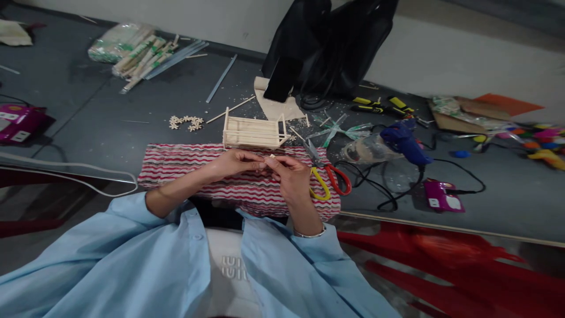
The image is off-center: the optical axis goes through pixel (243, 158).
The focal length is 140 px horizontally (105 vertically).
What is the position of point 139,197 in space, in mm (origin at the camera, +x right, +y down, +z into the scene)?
(-196, 97, 262)

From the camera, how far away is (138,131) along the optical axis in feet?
1.091

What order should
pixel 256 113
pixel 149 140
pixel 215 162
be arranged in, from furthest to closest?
pixel 256 113
pixel 149 140
pixel 215 162

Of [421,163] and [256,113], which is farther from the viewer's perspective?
[256,113]

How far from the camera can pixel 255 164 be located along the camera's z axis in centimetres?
27.5

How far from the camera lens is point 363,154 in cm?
33.4

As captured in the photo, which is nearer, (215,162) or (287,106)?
(215,162)

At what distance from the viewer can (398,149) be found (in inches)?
11.15

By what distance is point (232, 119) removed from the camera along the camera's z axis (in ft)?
1.115

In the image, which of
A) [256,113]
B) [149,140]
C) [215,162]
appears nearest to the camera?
[215,162]

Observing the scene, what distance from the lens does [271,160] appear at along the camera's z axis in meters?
0.271

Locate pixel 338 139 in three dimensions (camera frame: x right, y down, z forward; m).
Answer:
(0.279, -0.073, 0.415)

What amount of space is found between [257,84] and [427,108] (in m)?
0.685

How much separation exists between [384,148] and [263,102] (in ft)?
1.093

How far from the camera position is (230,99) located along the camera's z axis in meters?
0.410

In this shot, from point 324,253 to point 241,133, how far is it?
0.359 m

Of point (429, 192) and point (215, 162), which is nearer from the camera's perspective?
point (215, 162)

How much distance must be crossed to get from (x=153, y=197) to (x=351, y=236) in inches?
38.13

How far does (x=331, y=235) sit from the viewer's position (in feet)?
0.902

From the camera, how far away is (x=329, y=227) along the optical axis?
11.59 inches

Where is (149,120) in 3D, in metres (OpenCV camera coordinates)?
(-0.236, -0.123, 0.349)

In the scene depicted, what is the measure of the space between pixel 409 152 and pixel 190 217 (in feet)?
1.456

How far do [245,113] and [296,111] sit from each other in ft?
0.516
